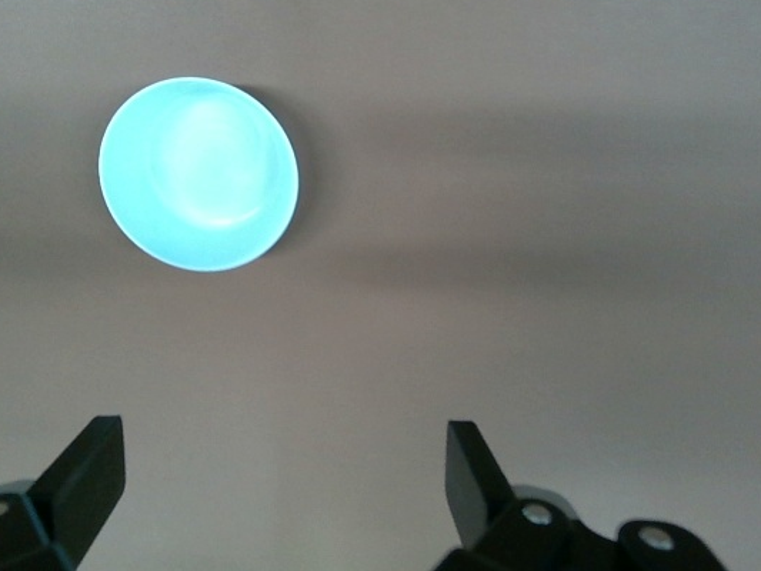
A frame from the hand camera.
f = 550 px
[INFO] Up or down in image to aim the jaws at the blue bowl @ (199, 173): up
[INFO] the blue bowl @ (199, 173) approach depth from the gripper tips (cm): 22
[INFO] the blue bowl @ (199, 173) left-right offset from the fingertips (cm; positive means right): -7
